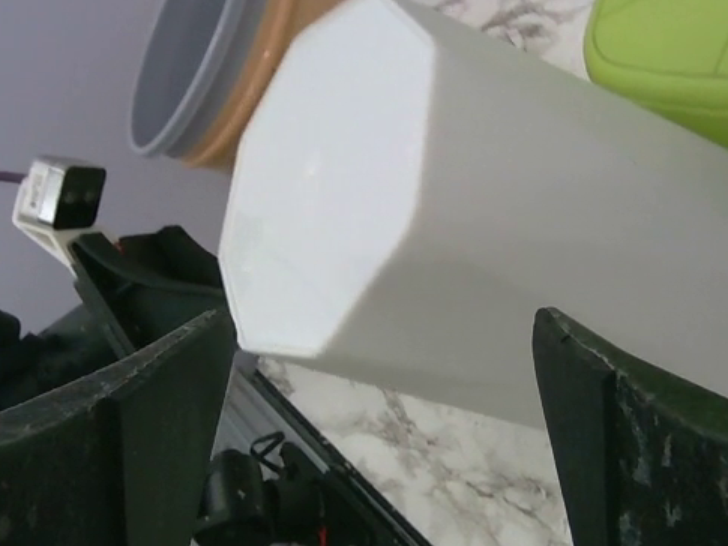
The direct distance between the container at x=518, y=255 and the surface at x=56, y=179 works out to 11.0 inches.
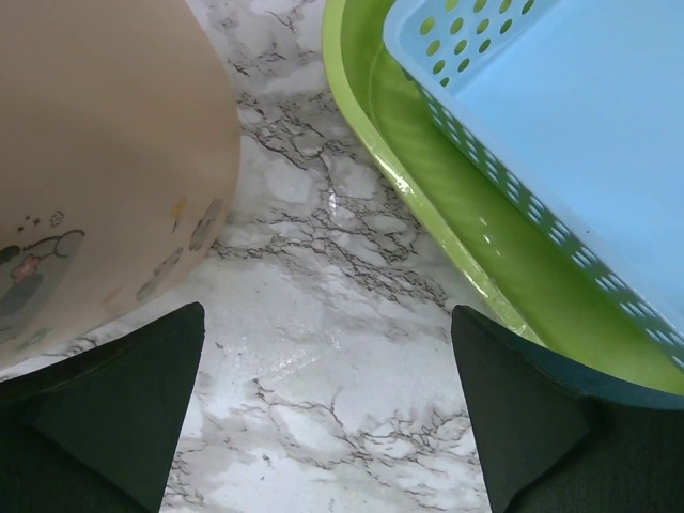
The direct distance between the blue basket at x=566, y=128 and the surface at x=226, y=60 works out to 8.2 inches.
